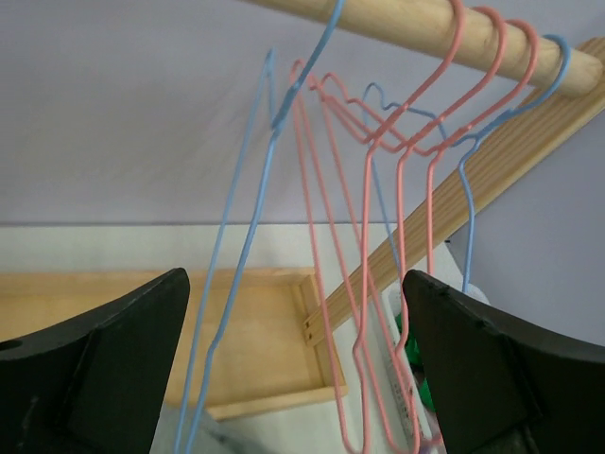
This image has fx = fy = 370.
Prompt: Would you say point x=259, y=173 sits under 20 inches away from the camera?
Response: No.

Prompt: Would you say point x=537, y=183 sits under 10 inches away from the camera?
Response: No.

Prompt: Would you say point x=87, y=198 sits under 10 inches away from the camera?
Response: No.

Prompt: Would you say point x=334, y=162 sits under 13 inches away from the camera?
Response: No.

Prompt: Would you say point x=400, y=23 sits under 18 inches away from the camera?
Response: Yes.

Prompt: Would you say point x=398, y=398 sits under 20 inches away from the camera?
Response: No.

